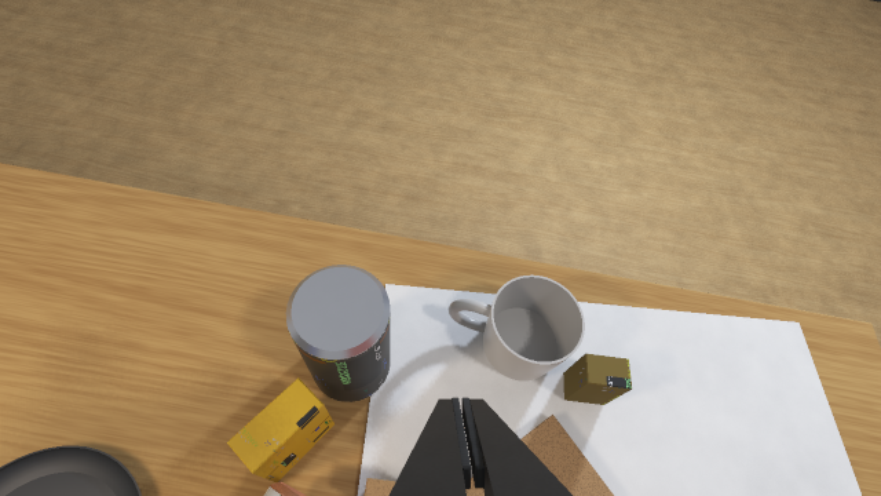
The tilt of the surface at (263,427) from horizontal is 0°.
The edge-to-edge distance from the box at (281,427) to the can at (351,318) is 1.0cm.
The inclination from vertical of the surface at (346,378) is 0°.
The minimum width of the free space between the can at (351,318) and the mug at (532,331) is 5.6cm.
